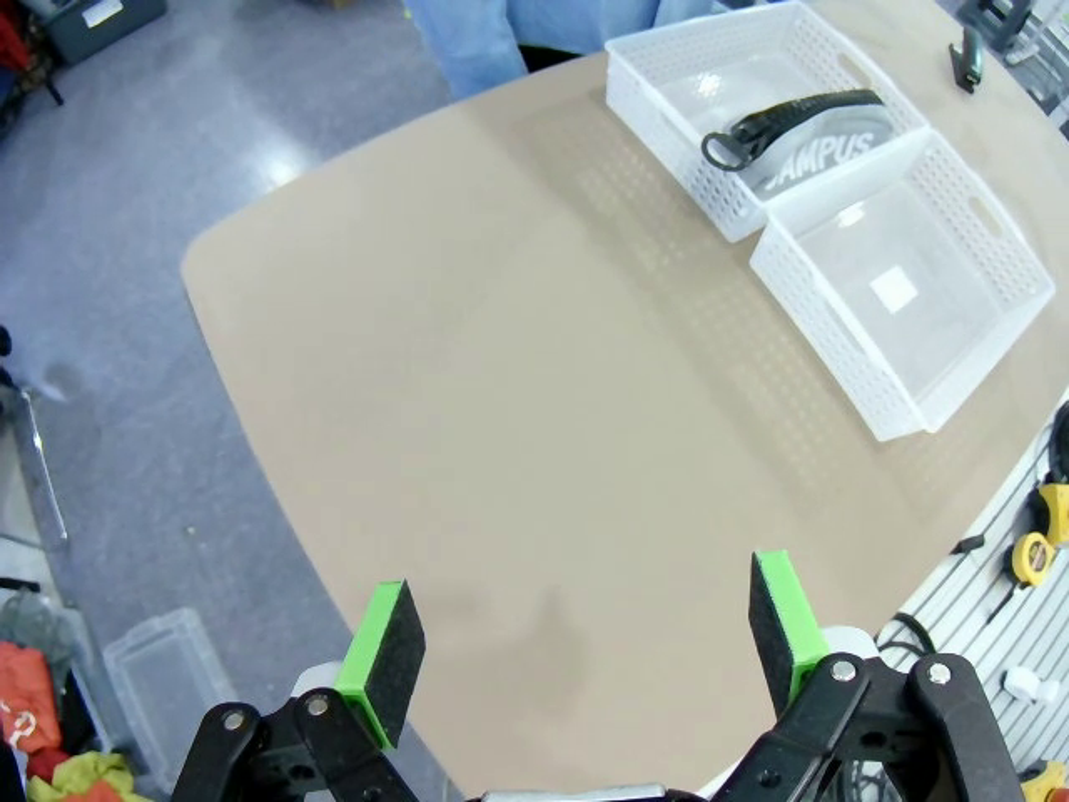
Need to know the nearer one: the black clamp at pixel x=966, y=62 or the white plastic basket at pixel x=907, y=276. The white plastic basket
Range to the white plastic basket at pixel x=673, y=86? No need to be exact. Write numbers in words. Fifty-six centimetres
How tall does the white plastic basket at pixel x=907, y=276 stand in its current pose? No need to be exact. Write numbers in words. Seven centimetres
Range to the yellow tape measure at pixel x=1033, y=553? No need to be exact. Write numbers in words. Fifty-four centimetres
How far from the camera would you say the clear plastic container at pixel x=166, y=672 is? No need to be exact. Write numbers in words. One hundred twelve centimetres
